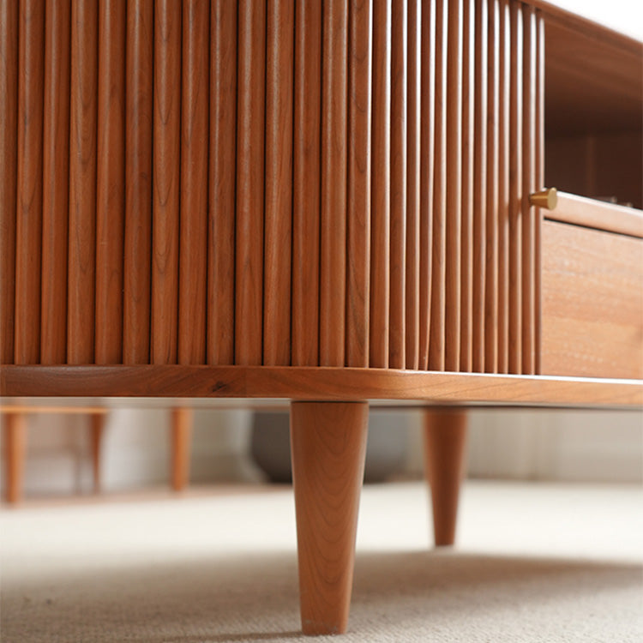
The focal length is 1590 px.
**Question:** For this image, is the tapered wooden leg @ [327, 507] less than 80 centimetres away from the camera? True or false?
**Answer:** False.

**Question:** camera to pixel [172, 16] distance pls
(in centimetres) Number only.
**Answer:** 111.2

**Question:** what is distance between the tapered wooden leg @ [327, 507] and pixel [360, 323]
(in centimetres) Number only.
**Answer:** 13.8

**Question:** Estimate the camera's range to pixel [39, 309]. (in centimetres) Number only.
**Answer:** 111.0

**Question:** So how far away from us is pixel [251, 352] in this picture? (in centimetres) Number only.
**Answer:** 110.9

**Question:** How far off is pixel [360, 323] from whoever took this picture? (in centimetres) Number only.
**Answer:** 112.9

